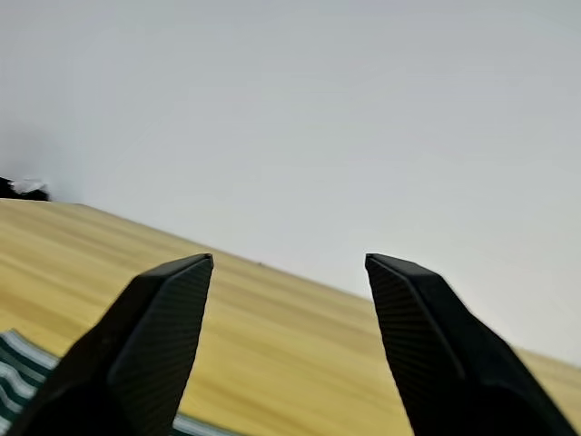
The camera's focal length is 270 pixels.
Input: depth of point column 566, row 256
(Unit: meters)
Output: 0.580 meters
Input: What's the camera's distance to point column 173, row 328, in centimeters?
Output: 7.5 centimeters
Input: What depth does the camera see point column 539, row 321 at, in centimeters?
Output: 61.3 centimeters
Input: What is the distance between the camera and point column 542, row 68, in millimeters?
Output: 539 millimeters
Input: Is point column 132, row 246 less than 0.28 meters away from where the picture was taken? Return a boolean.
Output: False
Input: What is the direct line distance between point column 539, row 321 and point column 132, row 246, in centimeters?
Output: 94.5 centimeters
